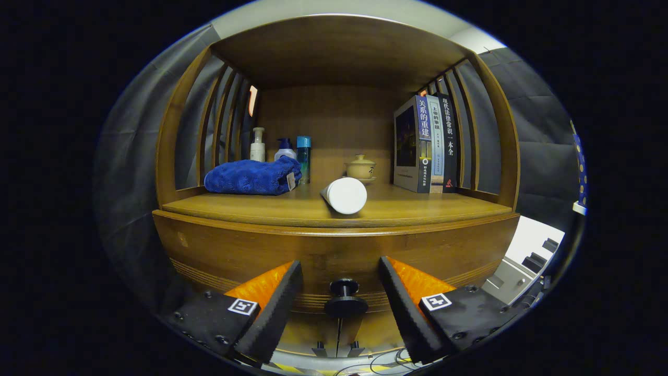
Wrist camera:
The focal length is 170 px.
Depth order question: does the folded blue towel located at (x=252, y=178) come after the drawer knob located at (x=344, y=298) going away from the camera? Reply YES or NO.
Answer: YES
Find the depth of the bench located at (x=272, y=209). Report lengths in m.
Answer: 0.194 m
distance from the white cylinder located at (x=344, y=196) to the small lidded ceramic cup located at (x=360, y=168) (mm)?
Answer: 274 mm
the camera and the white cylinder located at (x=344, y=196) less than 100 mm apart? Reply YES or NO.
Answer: NO
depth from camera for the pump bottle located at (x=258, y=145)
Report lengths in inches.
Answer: 17.7 in
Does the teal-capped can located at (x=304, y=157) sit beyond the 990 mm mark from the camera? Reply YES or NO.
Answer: NO
